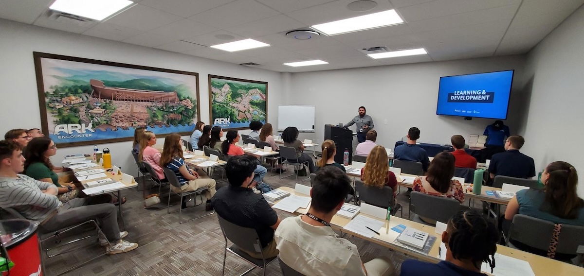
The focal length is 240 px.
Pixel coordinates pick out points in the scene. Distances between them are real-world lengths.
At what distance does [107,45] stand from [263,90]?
4.44 metres

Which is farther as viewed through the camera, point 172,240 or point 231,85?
point 231,85

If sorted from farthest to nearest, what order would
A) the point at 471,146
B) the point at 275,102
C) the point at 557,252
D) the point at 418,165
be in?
the point at 275,102 > the point at 471,146 > the point at 418,165 > the point at 557,252

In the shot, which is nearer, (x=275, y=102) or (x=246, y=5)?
(x=246, y=5)

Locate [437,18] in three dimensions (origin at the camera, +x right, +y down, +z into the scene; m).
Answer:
(1.91, -1.58, 3.21)

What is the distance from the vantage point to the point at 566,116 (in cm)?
303

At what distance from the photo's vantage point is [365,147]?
4727mm

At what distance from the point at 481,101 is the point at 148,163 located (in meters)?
6.50

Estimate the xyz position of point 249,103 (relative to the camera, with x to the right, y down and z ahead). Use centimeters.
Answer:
(-137, -113, 793)

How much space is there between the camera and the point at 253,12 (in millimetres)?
3131

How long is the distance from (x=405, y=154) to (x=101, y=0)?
4.64m

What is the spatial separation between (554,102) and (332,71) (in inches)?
216

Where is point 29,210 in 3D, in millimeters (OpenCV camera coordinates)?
(-2325, 641, 2168)

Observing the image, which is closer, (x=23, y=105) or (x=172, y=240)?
(x=172, y=240)

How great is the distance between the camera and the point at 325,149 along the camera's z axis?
3242mm

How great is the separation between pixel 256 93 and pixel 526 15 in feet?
21.3

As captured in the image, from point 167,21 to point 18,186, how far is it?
2.63m

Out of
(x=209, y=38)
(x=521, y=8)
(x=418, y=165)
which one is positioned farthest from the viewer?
(x=209, y=38)

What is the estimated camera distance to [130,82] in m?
5.15

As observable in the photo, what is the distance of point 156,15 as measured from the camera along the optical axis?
333 cm

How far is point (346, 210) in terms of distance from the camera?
2.21m

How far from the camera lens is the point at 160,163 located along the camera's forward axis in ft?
11.8

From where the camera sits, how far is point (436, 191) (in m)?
2.41
